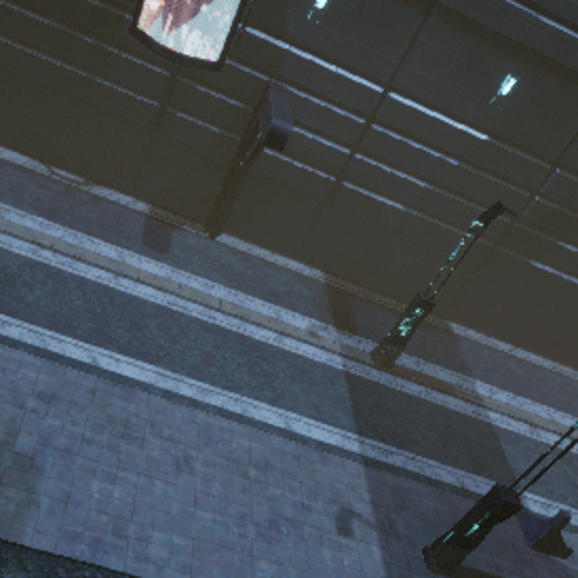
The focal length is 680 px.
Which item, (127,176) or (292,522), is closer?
(292,522)

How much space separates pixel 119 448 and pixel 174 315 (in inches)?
223

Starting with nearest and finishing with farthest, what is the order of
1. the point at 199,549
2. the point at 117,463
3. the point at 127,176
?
the point at 199,549, the point at 117,463, the point at 127,176

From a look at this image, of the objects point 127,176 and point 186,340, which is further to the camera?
point 127,176

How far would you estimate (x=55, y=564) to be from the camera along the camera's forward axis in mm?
10448

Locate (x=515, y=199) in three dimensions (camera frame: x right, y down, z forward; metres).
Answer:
(7.02, -2.54, 24.18)

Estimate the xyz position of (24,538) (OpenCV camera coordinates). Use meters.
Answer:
(-4.48, 4.20, 10.36)

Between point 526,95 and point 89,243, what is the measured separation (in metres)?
13.6

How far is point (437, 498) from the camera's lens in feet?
55.3

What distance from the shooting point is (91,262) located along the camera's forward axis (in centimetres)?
1858

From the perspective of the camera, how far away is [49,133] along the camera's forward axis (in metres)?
21.9

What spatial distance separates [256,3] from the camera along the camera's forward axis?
68.4ft

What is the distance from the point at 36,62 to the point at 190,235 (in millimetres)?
6733

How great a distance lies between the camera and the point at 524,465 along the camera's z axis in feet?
66.2

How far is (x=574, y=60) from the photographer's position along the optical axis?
22266 mm

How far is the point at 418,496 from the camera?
652 inches

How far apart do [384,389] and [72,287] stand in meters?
9.35

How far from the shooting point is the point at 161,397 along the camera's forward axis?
15.2 meters

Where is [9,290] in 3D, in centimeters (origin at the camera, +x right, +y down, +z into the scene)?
(-680, 3, 1587)

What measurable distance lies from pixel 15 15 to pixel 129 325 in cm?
981

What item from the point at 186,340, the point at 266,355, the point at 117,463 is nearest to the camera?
the point at 117,463

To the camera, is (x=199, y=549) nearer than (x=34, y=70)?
Yes

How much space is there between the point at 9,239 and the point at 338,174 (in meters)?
10.7
